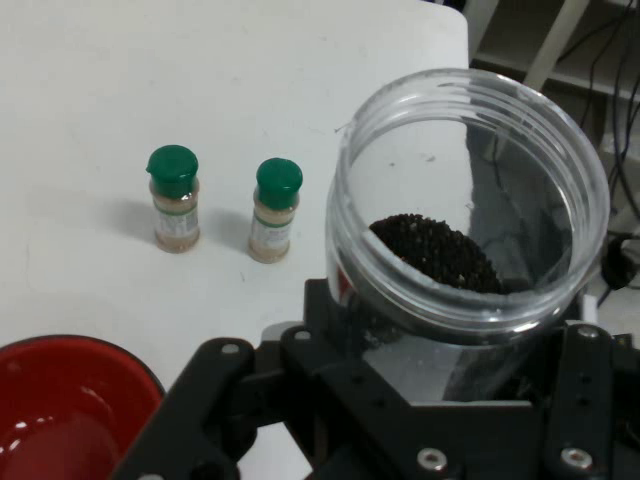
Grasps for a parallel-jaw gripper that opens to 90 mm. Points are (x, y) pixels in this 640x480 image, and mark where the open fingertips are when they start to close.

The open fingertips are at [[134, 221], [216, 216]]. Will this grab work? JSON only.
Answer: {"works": false, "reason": "slips"}

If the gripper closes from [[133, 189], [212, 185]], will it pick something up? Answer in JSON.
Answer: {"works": true}

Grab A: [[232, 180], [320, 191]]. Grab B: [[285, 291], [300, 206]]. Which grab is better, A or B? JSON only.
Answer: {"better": "A", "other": "finger_hits_object"}

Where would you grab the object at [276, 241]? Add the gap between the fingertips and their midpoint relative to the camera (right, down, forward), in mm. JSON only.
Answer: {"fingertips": [[240, 193], [311, 204]], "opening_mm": 57, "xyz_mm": [-36, -33, 484]}

